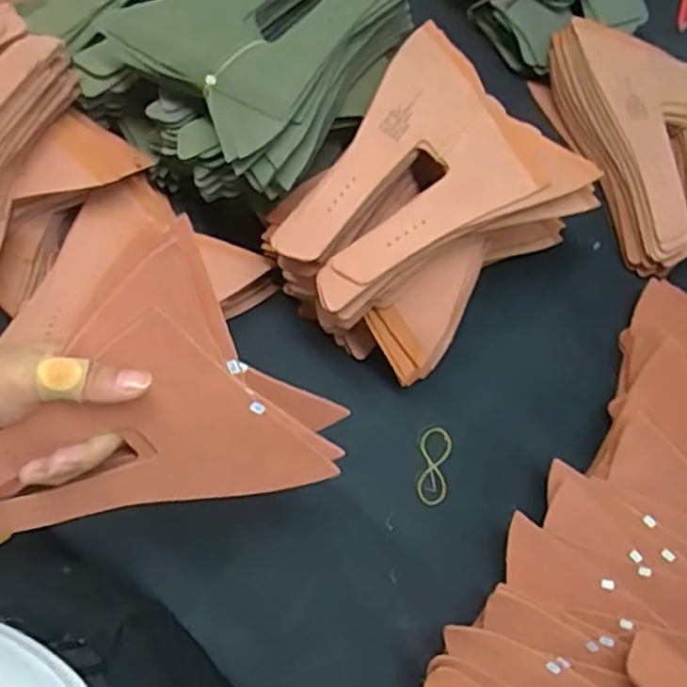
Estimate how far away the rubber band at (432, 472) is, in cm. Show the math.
Edge pixels: (436, 426), (431, 507)
Real size ≈ 6.5 cm
Size in the image = √((436 − 431)² + (507 − 426)²) = 81 px
Focal length ≈ 690 px
Distance = focal length × real size / size in the image = 690 × 6.5 / 81 = 55.4 cm
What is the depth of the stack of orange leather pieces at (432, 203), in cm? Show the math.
Edge pixels: (527, 124), (335, 342)
Real size ≈ 22.4 cm
Size in the image = √((527 − 335)² + (342 − 124)²) = 290 px
Distance = focal length × real size / size in the image = 690 × 22.4 / 290 = 53.3 cm
